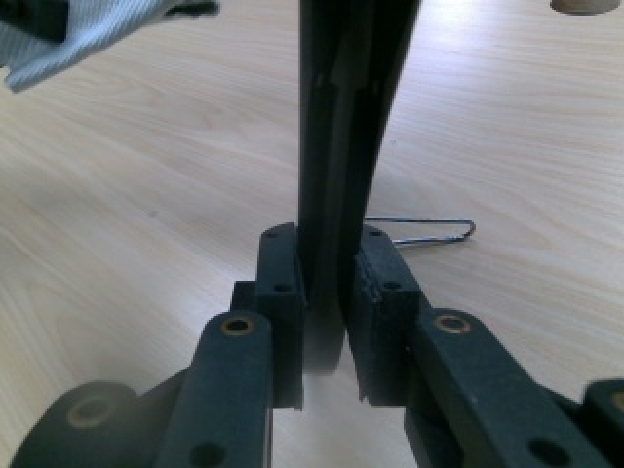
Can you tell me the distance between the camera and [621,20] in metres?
0.339

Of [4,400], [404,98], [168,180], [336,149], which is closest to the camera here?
[336,149]

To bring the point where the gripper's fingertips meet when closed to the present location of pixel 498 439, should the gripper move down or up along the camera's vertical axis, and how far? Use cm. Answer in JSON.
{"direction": "down", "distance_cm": 1.7}

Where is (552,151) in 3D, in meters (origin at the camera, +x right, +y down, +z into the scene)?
(0.138, -0.048, 0.253)

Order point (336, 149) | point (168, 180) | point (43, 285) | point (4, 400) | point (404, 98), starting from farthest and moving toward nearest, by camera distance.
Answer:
point (404, 98) > point (168, 180) > point (43, 285) > point (4, 400) > point (336, 149)

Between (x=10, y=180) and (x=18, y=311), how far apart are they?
0.148 m

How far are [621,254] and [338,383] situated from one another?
0.465 ft

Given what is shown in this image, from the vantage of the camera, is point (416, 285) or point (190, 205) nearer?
point (416, 285)

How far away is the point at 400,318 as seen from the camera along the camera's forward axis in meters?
0.077

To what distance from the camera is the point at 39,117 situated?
38.6 centimetres

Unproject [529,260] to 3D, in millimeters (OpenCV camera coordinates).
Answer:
(102, 12, 205)

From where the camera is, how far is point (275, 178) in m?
0.273

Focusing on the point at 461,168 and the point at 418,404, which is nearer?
the point at 418,404

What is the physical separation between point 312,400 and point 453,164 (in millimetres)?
161

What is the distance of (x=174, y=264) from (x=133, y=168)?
10.9 cm

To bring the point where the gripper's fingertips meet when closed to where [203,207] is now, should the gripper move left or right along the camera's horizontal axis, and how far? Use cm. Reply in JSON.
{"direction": "left", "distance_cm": 7.0}

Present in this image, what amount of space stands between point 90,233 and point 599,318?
276 millimetres

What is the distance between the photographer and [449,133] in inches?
10.94

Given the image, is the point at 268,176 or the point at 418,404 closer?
the point at 418,404

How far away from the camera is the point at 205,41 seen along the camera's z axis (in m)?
0.441

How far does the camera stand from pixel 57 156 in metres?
0.333

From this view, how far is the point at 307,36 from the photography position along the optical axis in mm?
63

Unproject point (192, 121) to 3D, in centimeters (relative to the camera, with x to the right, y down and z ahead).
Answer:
(-9.7, -9.1, 33.6)

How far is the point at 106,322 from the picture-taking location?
0.214 metres

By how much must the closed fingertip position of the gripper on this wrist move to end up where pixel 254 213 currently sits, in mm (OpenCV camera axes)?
(-36, -19, 141)

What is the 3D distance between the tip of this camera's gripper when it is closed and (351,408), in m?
0.086

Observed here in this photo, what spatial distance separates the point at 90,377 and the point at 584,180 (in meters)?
0.271
